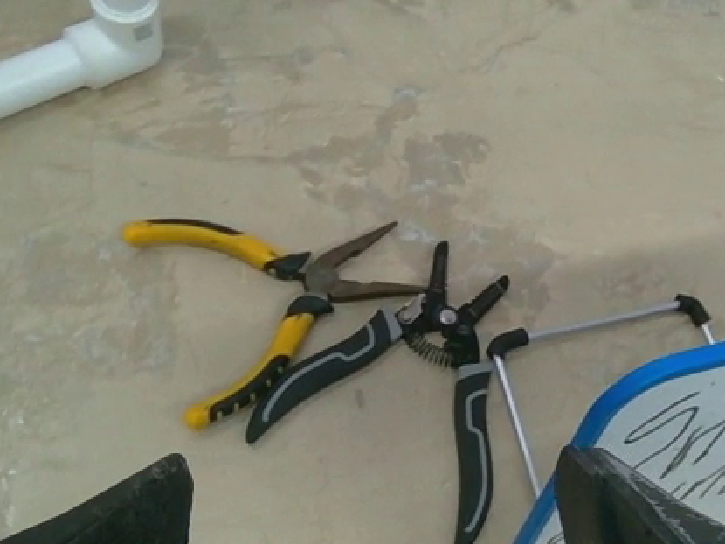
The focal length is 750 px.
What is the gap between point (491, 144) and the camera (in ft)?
1.604

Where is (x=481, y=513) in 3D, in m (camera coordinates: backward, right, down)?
(-0.372, 0.061, 0.123)

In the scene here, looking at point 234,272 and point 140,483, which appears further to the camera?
point 234,272

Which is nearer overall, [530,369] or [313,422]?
[313,422]

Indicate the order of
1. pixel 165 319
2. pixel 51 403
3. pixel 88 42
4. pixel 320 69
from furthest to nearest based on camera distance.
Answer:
pixel 320 69
pixel 88 42
pixel 165 319
pixel 51 403

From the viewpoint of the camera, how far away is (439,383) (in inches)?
16.07

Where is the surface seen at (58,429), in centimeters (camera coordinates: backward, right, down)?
(-36.0, -14.2, 7.4)

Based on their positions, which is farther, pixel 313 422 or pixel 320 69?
pixel 320 69

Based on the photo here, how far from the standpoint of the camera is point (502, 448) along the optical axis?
398mm

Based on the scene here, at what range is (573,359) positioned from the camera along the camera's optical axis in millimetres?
432

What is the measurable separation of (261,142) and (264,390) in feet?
0.504

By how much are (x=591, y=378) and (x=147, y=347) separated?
0.810ft

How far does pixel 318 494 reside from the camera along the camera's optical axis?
1.214 feet

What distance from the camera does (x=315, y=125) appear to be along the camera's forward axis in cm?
46.7

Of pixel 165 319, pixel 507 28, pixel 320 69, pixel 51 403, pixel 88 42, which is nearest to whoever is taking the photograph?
pixel 51 403

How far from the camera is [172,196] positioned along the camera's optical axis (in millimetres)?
426

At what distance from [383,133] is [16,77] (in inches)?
7.92

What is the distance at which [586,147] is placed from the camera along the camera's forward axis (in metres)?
0.505

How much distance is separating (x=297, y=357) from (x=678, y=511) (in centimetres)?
30.6

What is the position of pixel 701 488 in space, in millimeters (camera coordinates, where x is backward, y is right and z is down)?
(-274, 132, 84)

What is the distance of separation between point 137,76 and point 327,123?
0.111 meters

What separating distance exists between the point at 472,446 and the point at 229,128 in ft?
0.752

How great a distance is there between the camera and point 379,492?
0.376 meters
